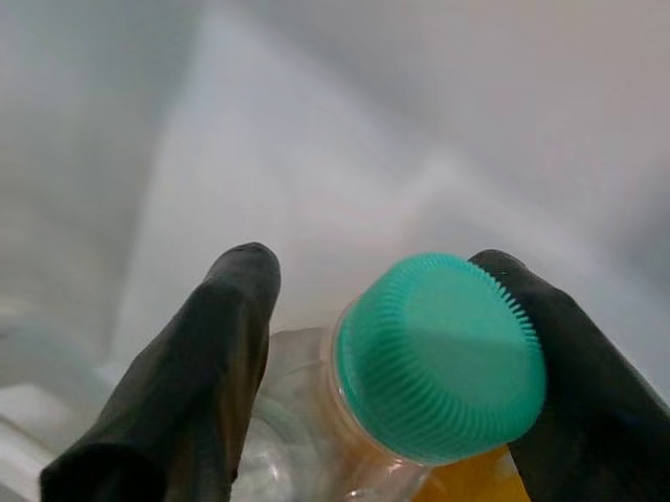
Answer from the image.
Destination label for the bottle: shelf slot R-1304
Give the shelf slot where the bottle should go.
R-1304

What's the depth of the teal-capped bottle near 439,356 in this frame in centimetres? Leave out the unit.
6.3

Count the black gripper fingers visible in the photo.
Two

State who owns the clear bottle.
The photo can't show who owns the bottle.

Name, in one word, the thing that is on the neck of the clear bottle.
Cap

